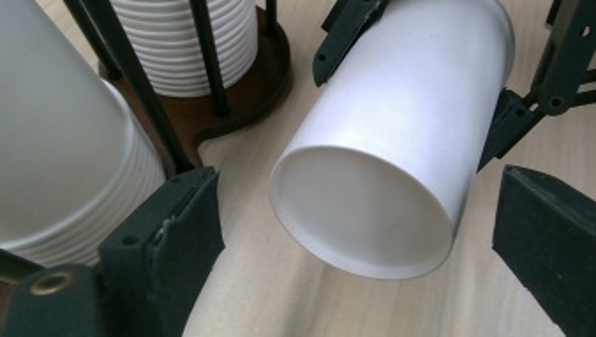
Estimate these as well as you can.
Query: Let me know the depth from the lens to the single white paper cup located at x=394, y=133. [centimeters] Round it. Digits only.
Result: 9
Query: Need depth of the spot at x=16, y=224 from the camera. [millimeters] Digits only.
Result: 119
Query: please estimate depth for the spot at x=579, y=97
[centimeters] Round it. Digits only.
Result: 12
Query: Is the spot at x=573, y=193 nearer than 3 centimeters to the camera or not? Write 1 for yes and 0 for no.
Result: 0
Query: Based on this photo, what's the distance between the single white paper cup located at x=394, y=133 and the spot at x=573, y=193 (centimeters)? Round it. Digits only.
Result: 4
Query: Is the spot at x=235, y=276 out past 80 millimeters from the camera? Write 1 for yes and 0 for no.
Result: 1
